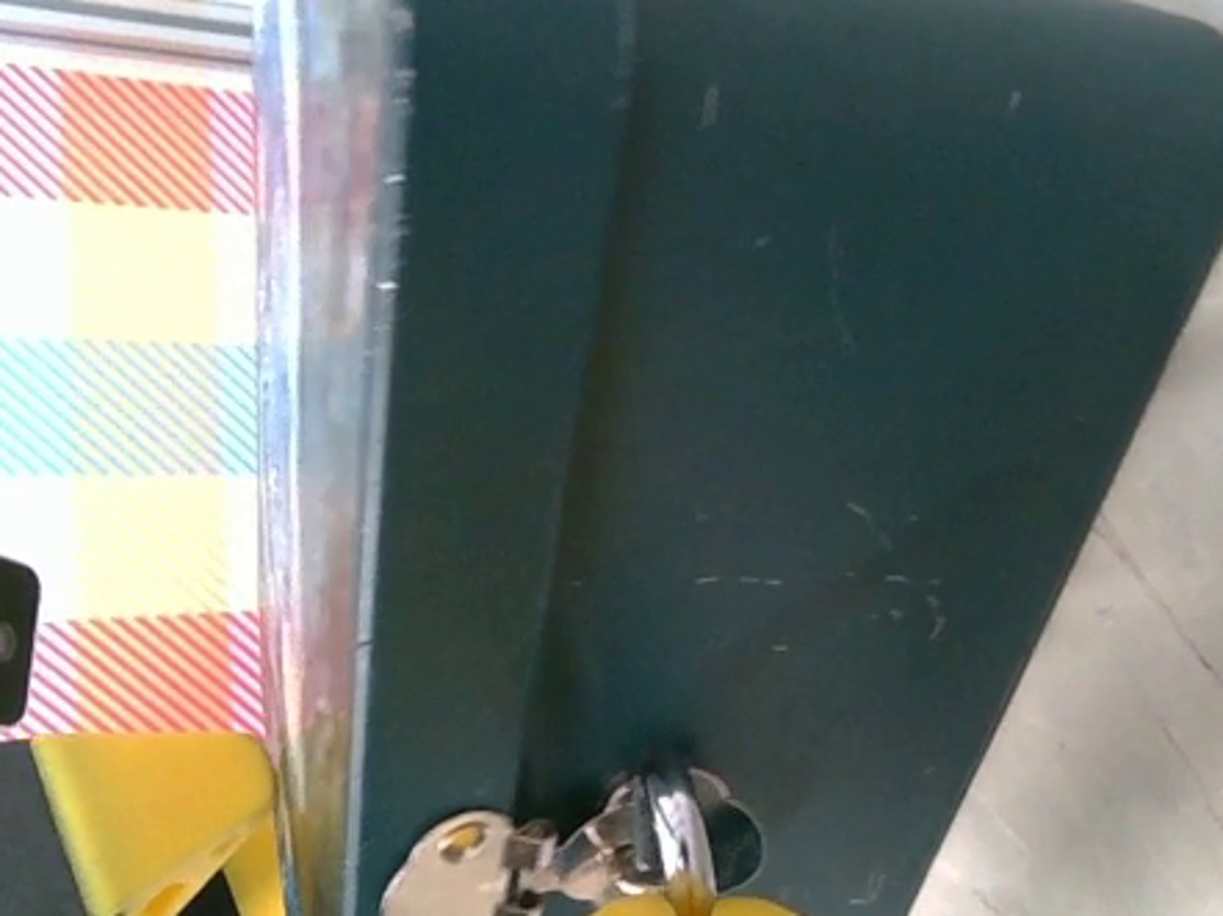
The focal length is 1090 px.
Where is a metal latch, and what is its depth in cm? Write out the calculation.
Position in the image: (474, 884)
Opposite edges: (381, 912), (746, 808)
Size in the image = √((746 - 381)² + (912 - 808)²) = 380 px
Real size ≈ 3.6 cm
Distance from the camera = focal length · real size / size in the image = 1090 · 3.6 / 380 = 10.3 cm
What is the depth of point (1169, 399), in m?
0.105
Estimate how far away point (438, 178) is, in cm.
6.5
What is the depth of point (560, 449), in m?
0.079
